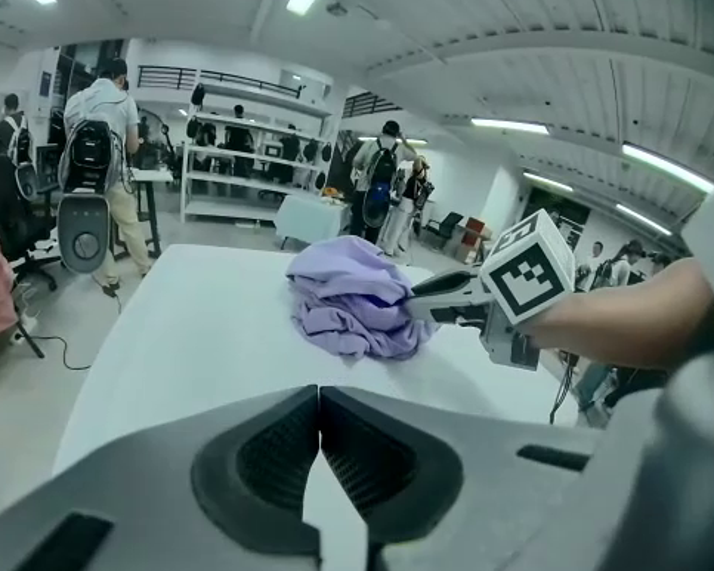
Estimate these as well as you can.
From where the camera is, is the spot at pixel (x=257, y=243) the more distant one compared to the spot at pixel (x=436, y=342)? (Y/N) Y
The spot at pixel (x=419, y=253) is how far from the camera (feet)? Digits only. 14.0
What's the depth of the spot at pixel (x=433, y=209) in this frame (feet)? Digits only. 18.0
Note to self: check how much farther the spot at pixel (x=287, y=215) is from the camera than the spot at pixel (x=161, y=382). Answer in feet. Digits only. 7.0
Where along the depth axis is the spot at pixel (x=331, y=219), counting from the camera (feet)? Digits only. 7.5
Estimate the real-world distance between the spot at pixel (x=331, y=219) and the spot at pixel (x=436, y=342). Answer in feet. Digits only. 6.8
